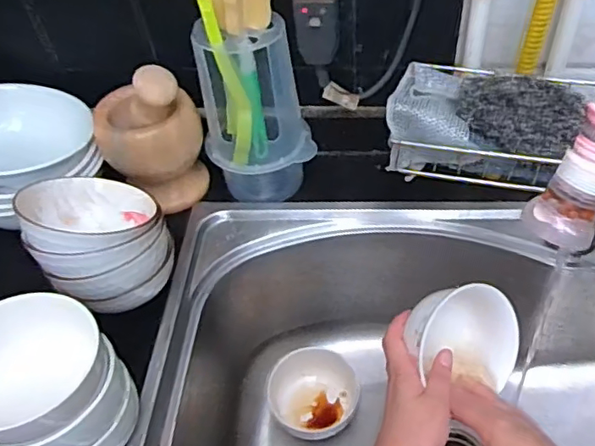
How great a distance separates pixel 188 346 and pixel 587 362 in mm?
463

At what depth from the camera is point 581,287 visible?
22.94 inches

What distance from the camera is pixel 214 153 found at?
2.060 ft

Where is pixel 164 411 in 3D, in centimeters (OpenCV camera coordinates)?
(-11.1, 16.3, 48.5)

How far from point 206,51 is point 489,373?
1.298 feet

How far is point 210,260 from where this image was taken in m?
0.61

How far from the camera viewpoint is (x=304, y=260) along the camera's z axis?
651mm

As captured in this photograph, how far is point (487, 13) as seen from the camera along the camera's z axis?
0.56m

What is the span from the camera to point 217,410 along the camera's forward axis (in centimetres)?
61.4

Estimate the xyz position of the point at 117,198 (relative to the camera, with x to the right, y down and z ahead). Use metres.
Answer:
(-0.166, -0.020, 0.563)

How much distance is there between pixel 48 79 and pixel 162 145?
6.92 inches

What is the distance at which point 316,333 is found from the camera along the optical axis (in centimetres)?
72.7

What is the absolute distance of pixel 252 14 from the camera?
0.55m

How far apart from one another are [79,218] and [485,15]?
43.1 centimetres

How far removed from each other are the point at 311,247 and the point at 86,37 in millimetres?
342

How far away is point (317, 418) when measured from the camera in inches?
26.21

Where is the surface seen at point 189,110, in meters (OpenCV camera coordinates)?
(-0.108, -0.113, 0.618)

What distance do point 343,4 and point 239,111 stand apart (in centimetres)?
15.0
